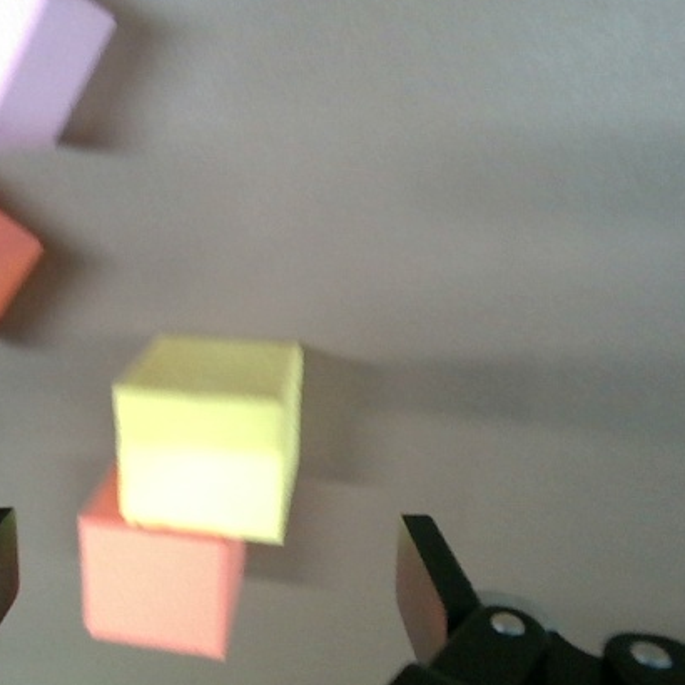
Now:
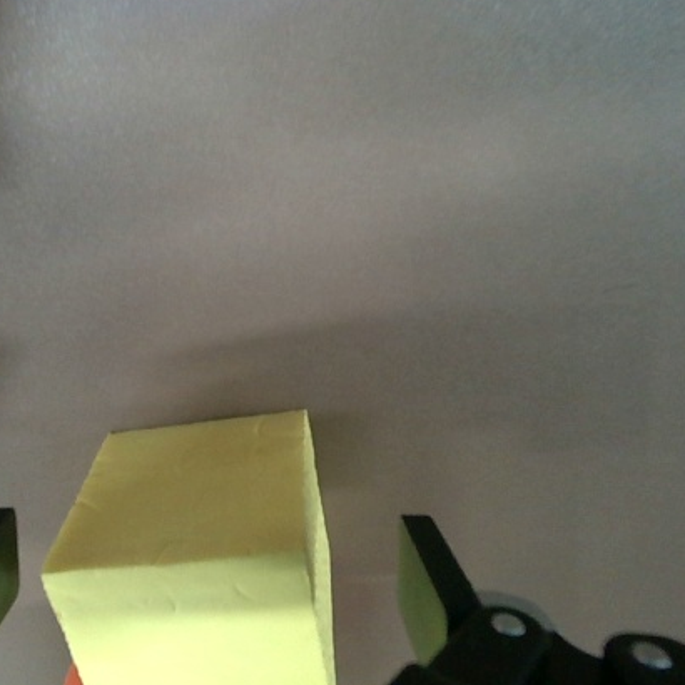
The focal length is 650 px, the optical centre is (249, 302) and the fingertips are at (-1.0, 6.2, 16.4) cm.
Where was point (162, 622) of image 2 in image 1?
[185, 440]
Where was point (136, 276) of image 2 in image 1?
[209, 231]
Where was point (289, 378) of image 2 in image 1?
[295, 318]
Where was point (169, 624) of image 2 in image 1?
[189, 442]
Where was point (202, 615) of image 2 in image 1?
[211, 442]
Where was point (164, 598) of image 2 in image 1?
[188, 422]
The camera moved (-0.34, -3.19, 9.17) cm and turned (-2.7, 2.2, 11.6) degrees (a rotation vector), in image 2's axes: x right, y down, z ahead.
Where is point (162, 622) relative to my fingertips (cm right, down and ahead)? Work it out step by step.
Match in image 1: (185, 440)
Lens distortion: small
Without the rotation = (185, 440) rotated by (2.7, -2.2, -11.6) degrees = (186, 421)
Shift in y = 421 - 622 = -201 px
Pixels from centre = 421 - 302 = 119 px
Depth = (focal length * move down - pixels from centre * move ahead) / shift = (650 * (-3.19) - 119 * 9.17) / (-201) = (-2073.5 - 1091.23) / (-201) = -3164.73 / (-201) = 15.7 cm
Right of the camera = (x - centre x) * depth / focal length = (162 - 249) * 15.7 / 650 = -2.1 cm
Down from the camera = (y - centre y) * depth / focal length = (622 - 302) * 15.7 / 650 = 7.7 cm
Offset = (right, down, depth) - fingertips = (-2.1, 7.7, 15.7) - (-1.0, 6.2, 16.4) = (-1.1, 1.5, -0.7) cm
Between the fingers? maybe
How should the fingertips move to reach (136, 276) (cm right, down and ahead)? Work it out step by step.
Match in image 1: (209, 231)
Lens distortion: small
Without the rotation = (209, 231) rotated by (2.7, -2.2, -11.6) degrees = (167, 212)
Shift in y = 212 - 276 = -64 px
Pixels from centre = 212 - 302 = -90 px
Depth = (focal length * move down - pixels from centre * move ahead) / shift = (650 * (-3.19) - (-90) * 9.17) / (-64) = (-2073.5 - (-825.3)) / (-64) = -1248.2 / (-64) = 19.5 cm
Right of the camera = (x - centre x) * depth / focal length = (136 - 249) * 19.5 / 650 = -3.4 cm
Down from the camera = (y - centre y) * depth / focal length = (276 - 302) * 19.5 / 650 = -0.8 cm
Offset = (right, down, depth) - fingertips = (-3.4, -0.8, 19.5) - (-1.0, 6.2, 16.4) = (-2.4, -7.0, 3.1) cm
Between the fingers? no
